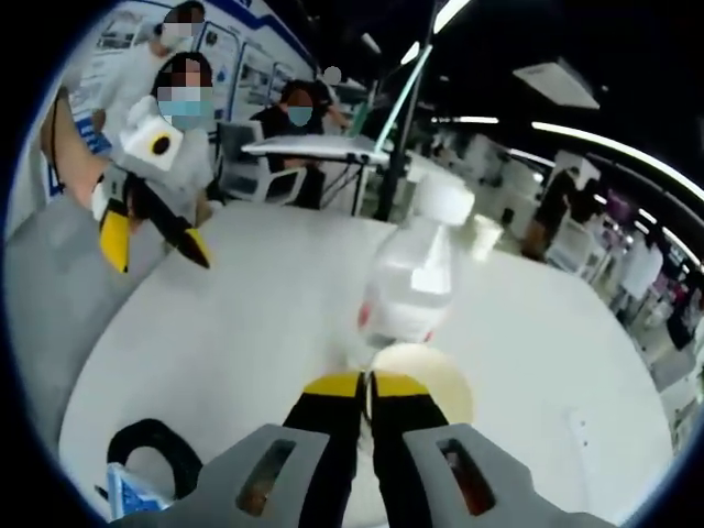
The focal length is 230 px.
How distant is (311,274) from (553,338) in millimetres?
430

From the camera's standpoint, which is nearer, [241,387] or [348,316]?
[241,387]

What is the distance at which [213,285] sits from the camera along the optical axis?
25.0 cm

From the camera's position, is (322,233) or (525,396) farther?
(322,233)

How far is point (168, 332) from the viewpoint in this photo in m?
0.174

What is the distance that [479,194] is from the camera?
4.105m

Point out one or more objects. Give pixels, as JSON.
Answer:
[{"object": "cup", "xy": [424, 380]}]

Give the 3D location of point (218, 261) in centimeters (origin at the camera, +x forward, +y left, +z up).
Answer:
(28.7, 20.8, 1.1)

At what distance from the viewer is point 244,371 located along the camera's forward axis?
17.6cm

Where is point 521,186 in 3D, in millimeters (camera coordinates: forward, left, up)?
(3541, -3062, 1591)

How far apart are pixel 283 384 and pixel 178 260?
0.821ft

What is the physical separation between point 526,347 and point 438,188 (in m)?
0.307

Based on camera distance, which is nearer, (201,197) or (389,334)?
(389,334)

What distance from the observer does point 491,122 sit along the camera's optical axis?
10.909 ft

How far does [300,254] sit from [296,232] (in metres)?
0.072

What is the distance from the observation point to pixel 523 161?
3376 mm

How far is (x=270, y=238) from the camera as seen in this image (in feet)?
1.202

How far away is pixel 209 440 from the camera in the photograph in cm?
11.2
